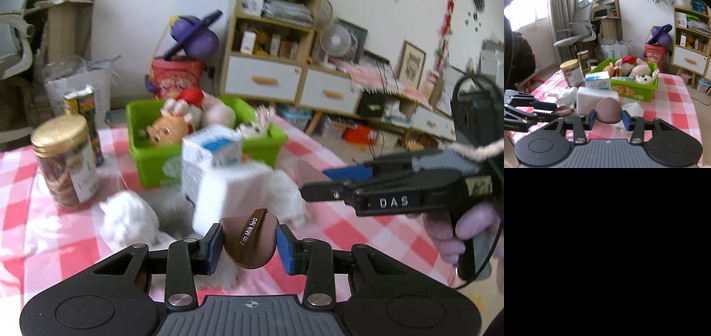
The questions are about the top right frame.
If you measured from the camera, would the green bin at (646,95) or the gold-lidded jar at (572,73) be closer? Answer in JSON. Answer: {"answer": "green bin"}
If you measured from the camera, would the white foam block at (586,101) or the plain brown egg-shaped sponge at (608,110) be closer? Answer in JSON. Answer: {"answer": "plain brown egg-shaped sponge"}
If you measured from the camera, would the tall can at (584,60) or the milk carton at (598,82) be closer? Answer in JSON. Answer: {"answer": "milk carton"}
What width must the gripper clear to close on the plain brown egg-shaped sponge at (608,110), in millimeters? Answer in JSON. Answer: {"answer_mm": 37}
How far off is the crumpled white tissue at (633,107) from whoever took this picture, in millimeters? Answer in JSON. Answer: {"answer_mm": 229}
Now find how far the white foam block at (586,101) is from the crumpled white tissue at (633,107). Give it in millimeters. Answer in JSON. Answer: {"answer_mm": 113}
